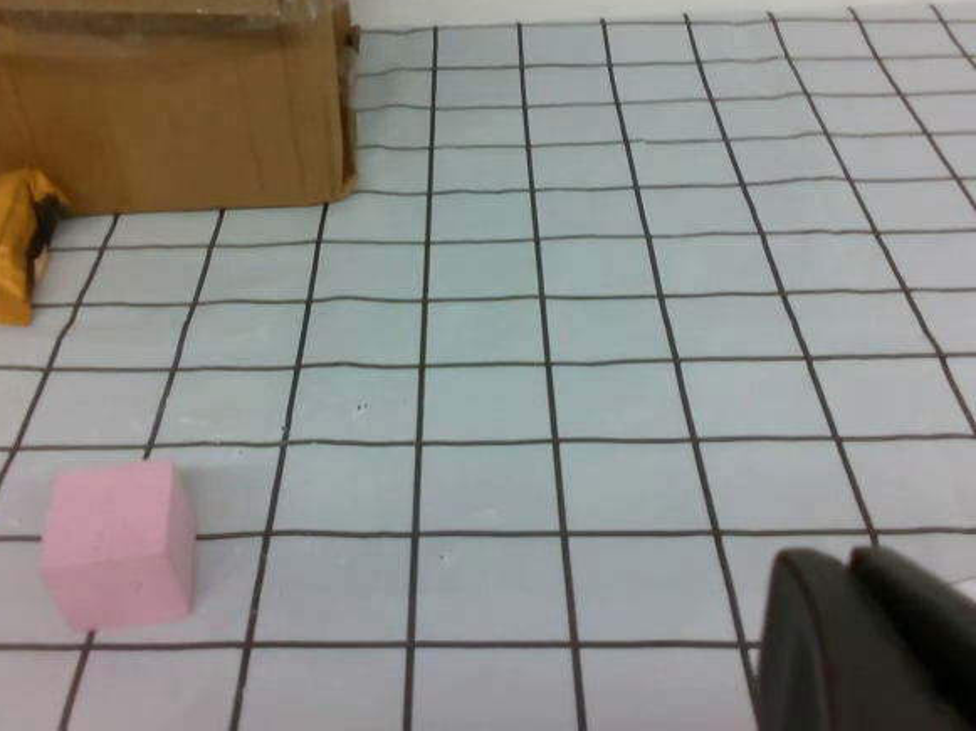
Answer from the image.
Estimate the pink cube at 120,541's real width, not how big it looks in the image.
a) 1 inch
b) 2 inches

b) 2 inches

